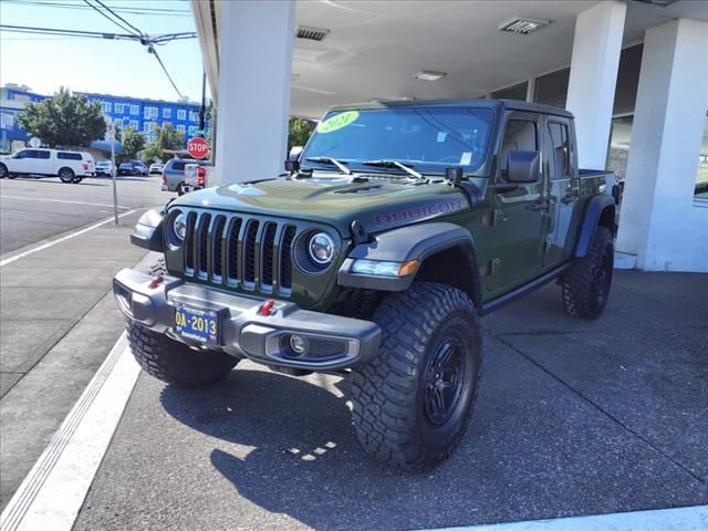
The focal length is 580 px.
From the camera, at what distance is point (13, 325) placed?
5.60m

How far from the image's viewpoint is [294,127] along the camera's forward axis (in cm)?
3206

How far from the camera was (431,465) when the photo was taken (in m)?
2.91

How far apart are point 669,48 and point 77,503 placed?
924 centimetres

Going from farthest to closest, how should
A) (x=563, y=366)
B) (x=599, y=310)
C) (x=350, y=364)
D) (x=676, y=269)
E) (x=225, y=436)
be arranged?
(x=676, y=269) → (x=599, y=310) → (x=563, y=366) → (x=225, y=436) → (x=350, y=364)

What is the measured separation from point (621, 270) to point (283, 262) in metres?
7.66

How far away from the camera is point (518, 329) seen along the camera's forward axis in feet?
18.6

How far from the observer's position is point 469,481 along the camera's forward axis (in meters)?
2.91

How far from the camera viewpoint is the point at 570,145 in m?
5.12

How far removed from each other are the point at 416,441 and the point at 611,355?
2.92 m

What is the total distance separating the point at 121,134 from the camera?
7350cm

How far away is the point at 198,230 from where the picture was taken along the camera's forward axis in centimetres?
310

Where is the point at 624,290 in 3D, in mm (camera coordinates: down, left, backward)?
(325, -3537, -7590)

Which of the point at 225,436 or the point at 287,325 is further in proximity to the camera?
the point at 225,436

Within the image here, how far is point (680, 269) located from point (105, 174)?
4632 centimetres

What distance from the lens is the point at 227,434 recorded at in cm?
338

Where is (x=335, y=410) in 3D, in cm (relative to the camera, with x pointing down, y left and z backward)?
(93, 12, -372)

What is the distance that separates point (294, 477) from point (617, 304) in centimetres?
517

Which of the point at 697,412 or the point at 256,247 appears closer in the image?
the point at 256,247

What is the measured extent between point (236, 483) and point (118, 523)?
1.82ft

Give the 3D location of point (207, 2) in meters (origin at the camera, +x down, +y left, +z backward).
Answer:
(-4.71, 2.63, -10.40)

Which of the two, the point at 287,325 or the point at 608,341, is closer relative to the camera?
the point at 287,325

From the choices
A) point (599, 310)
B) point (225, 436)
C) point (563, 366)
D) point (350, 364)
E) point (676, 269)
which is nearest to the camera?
point (350, 364)
